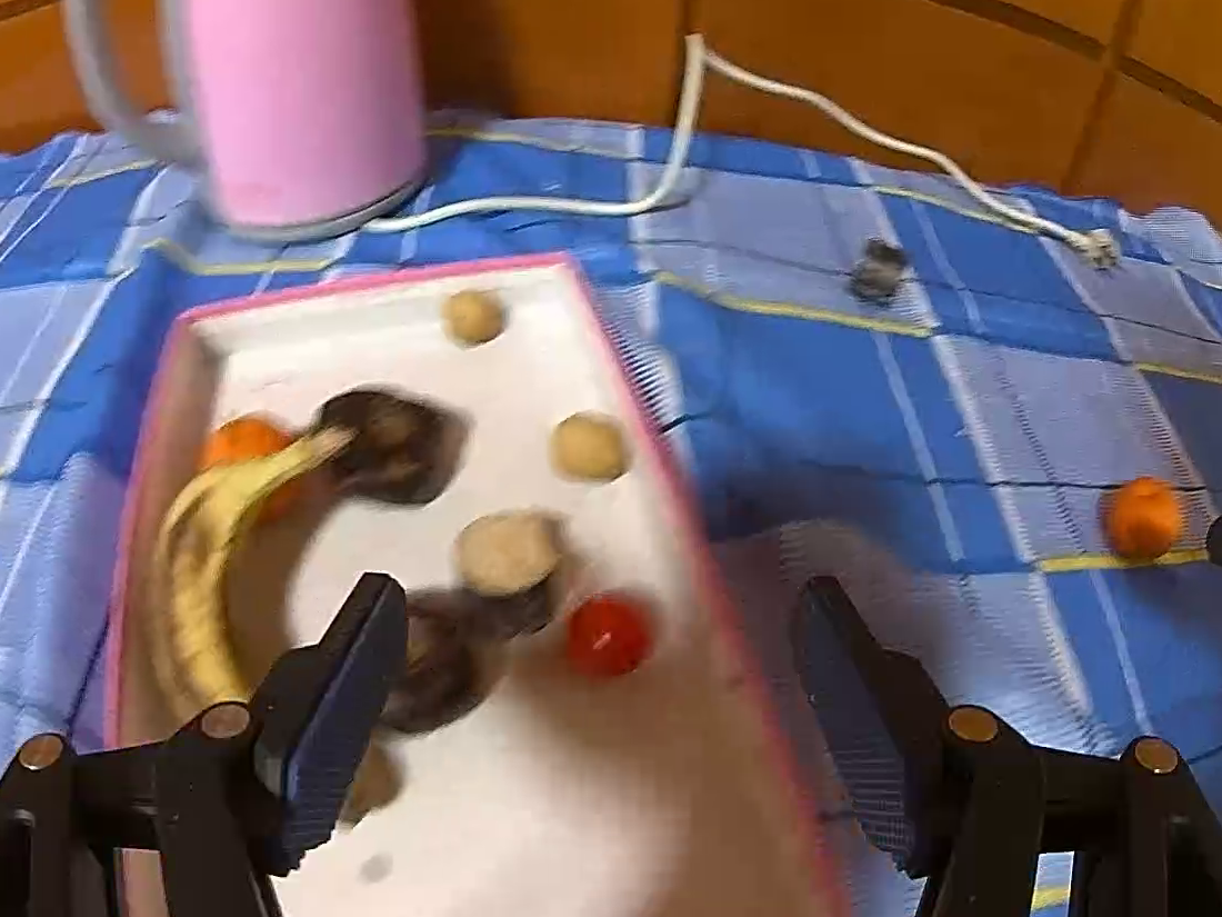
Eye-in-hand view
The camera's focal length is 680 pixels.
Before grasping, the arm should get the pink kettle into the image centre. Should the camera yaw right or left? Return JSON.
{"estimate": "left"}
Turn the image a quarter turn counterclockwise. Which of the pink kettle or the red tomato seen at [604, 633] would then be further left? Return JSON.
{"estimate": "the pink kettle"}
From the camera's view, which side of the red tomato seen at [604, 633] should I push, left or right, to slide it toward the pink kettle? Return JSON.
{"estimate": "right"}
